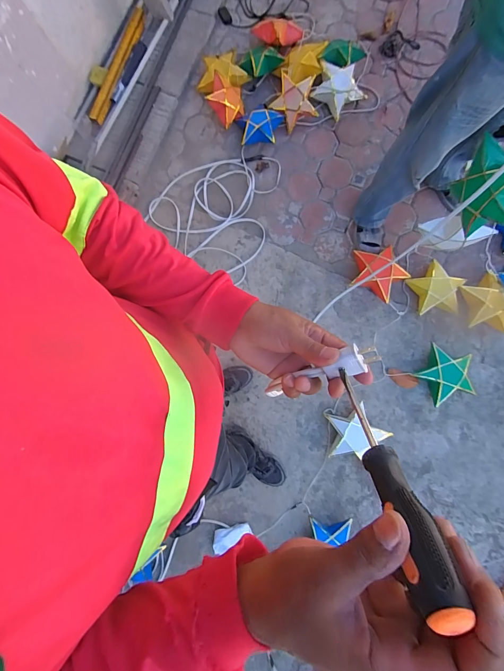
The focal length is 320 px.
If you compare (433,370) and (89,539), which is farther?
(433,370)

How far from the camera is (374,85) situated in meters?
1.669

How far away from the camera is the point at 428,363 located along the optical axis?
4.767ft

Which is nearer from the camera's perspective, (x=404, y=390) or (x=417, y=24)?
(x=404, y=390)

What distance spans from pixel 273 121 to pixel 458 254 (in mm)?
1081

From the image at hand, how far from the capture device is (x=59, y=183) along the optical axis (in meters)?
0.268

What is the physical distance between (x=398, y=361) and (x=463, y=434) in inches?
15.74

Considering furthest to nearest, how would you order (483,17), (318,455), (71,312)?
(318,455), (483,17), (71,312)

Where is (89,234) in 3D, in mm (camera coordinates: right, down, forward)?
(-167, -104, 328)

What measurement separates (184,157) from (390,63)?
1.173 metres

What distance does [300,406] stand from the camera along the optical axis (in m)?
1.455

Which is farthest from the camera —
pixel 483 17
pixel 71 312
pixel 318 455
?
pixel 318 455

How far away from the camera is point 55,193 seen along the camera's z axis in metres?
0.263

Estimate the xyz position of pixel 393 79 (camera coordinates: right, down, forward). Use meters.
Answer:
(0.734, -1.327, 1.654)

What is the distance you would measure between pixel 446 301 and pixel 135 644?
61.12 inches

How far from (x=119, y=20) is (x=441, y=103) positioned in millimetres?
1798

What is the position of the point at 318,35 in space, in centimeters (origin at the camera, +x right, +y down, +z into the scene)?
(35.3, -159.2, 169.7)

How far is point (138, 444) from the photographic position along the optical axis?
0.811 ft

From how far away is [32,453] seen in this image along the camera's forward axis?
0.569 feet

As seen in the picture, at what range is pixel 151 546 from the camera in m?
0.283

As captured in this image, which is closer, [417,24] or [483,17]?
[483,17]

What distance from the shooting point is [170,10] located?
5.396 ft

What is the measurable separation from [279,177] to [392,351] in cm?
100.1
